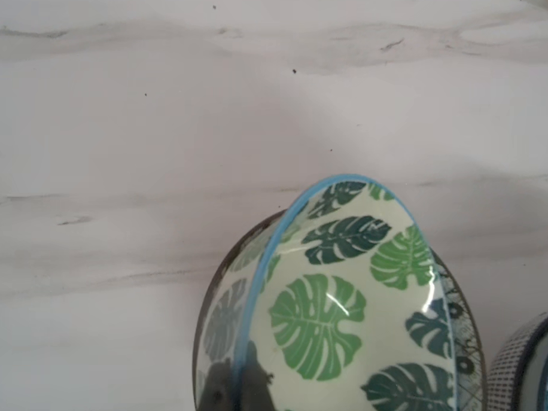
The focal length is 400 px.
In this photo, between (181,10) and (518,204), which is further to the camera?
(518,204)

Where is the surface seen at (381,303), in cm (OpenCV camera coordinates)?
(4.4, 3.7, 17.8)

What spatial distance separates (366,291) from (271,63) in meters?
0.142

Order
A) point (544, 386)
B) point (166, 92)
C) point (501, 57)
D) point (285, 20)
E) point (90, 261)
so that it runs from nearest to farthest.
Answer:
point (544, 386)
point (90, 261)
point (166, 92)
point (285, 20)
point (501, 57)

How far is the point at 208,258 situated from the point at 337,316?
72mm

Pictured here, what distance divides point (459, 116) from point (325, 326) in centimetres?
17.0

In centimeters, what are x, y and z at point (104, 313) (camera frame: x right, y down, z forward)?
(-8.4, 4.9, 19.7)

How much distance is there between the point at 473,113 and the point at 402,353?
0.170 meters

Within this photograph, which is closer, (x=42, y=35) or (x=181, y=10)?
(x=42, y=35)

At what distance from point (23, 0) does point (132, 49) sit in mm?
71

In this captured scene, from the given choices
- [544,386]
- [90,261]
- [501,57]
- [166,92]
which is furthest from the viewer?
[501,57]

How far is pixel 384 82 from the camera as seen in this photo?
26.4 centimetres

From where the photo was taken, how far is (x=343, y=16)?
10.57 inches

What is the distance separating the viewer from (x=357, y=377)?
0.574ft

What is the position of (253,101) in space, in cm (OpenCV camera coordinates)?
(-1.3, -6.0, 23.9)

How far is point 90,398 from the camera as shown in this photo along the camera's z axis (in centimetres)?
18.8

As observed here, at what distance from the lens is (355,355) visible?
17.7cm

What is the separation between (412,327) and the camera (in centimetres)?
17.6

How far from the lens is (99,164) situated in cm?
21.0

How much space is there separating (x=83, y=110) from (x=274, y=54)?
0.394 ft

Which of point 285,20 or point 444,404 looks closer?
point 444,404

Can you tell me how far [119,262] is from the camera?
20.3 centimetres

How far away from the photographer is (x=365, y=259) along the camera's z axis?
6.93 inches
